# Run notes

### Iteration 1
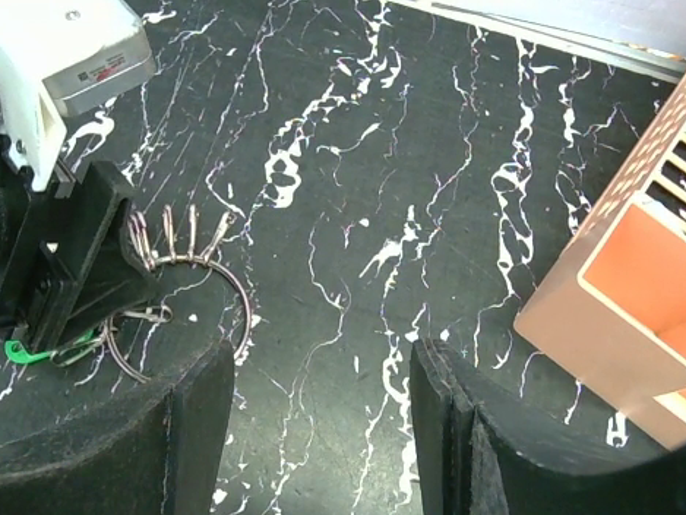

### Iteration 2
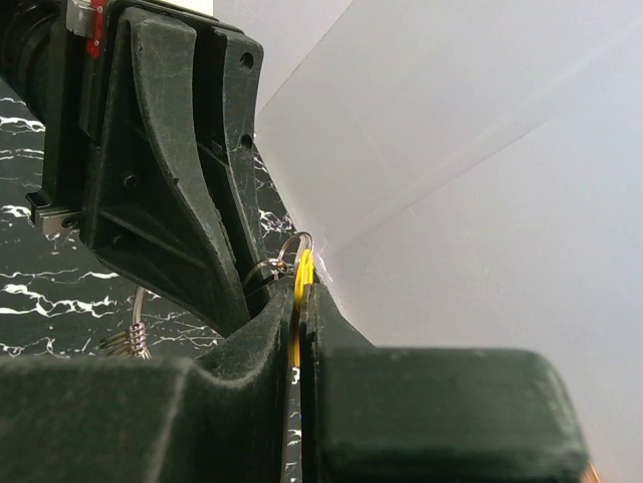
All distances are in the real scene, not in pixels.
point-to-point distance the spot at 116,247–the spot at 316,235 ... 704 mm
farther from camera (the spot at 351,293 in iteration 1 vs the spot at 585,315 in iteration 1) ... the spot at 351,293 in iteration 1
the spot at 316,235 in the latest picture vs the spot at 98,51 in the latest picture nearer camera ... the spot at 98,51 in the latest picture
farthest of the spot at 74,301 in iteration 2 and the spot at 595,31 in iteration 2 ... the spot at 595,31 in iteration 2
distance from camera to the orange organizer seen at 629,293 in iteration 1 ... 354 mm
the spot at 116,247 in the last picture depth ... 171 mm
